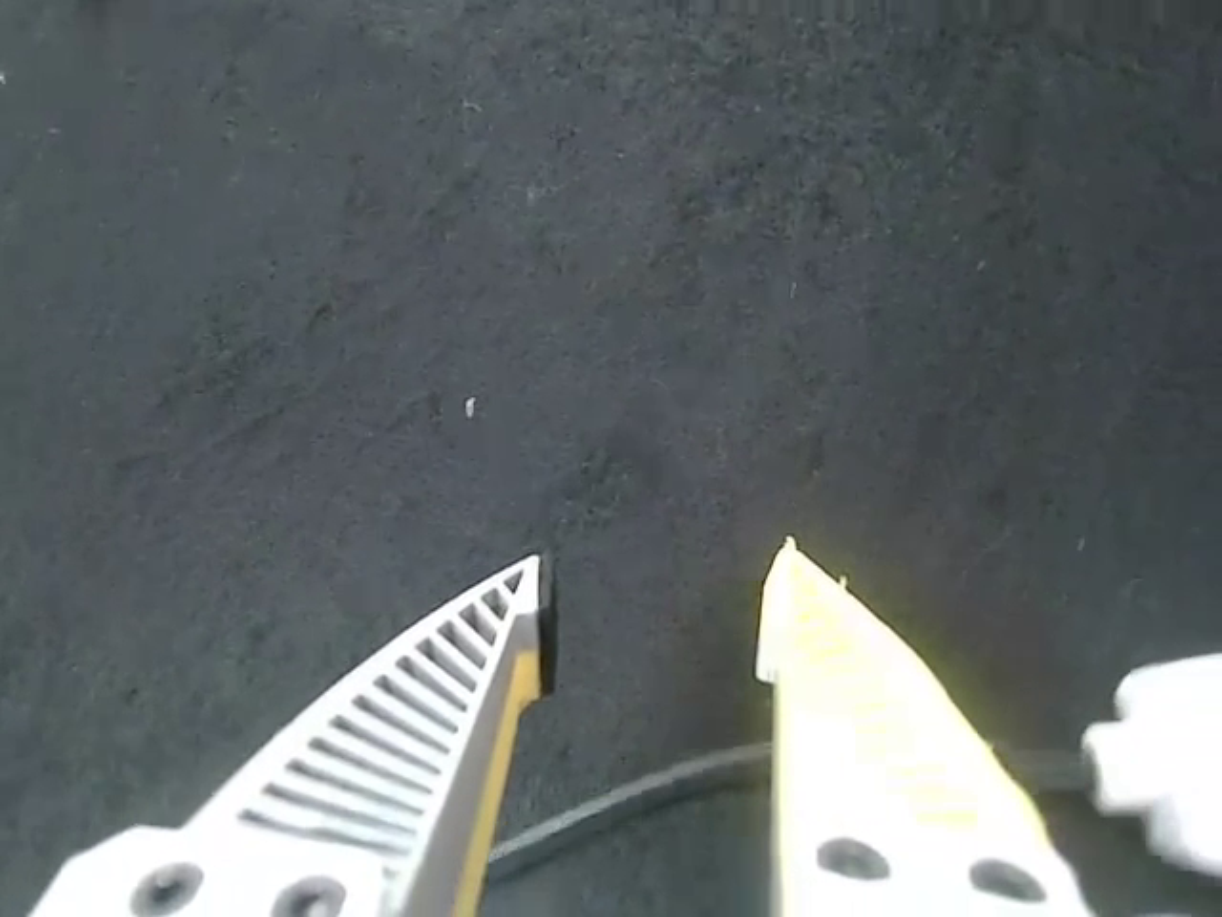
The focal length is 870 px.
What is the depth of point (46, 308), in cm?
21.2
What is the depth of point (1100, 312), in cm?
16.3
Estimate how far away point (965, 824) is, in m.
0.080
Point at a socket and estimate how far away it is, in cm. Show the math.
Location: (1165, 751)
Endpoints: (1152, 665), (1152, 851)
Apparent size = 851 - 665 = 186 px
True size ≈ 2.8 cm
Distance from the camera = focal length * true size / apparent size = 870 * 2.8 / 186 = 13.1 cm
